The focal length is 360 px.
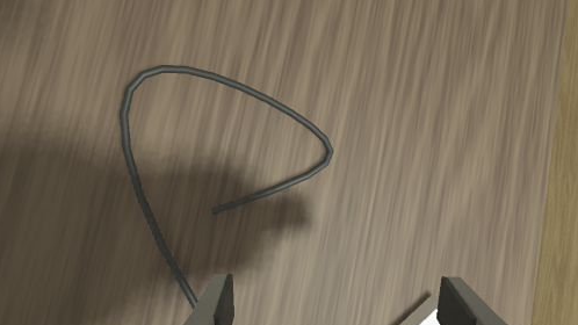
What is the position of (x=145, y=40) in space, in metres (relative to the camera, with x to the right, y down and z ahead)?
(-0.075, -0.064, 0.193)

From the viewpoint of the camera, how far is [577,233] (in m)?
0.563

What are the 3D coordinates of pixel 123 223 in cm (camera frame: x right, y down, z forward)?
(-8.3, 3.1, 18.3)

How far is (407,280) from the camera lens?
21.7cm

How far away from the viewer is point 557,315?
0.563m

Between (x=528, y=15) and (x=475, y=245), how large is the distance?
0.539ft

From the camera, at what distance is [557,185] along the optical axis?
2.015 ft

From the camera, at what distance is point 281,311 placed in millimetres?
198

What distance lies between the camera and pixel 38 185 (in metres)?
0.176

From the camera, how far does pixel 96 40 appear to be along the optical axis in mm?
187

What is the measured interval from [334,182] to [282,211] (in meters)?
0.035

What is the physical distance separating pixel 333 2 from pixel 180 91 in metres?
0.105

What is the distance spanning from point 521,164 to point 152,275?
0.240 meters

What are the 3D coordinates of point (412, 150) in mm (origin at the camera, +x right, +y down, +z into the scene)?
(77, -7, 225)

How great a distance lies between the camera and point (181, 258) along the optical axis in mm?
188

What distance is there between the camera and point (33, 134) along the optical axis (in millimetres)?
177
